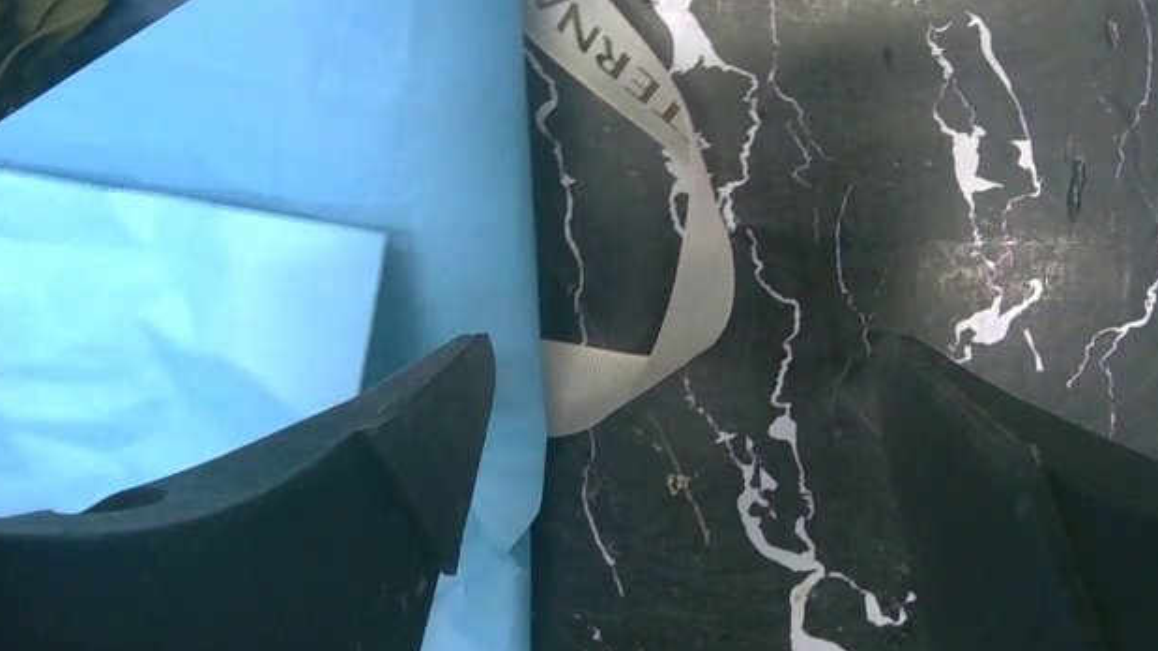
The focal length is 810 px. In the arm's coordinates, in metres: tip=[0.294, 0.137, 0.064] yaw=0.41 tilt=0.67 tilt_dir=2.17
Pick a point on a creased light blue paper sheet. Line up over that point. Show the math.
Creased light blue paper sheet: at (133, 326)
Going straight down, the gripper lands at: (690, 273)
Error right in the picture: about -0.100 m
Error up in the picture: about 0.002 m
Picture right, in the arm's axes = (cos(yaw), sin(yaw)) = (cos(0.41), sin(0.41)) = (0.917, 0.399)
Picture up, in the arm's axes = (-sin(yaw), cos(yaw)) = (-0.399, 0.917)
Move = error right * picture right + error up * picture up = -0.100 * (0.917, 0.399) + 0.002 * (-0.399, 0.917) = (-0.092, -0.038) m
Goal = tip + move = (0.294, 0.137) + (-0.092, -0.038) = (0.202, 0.099) m
Distance to move = sqrt((-0.092)^2 + (-0.038)^2) = 0.100 m
Lined up already (within 0.02 m)? 0.100 >= 0.02, so no
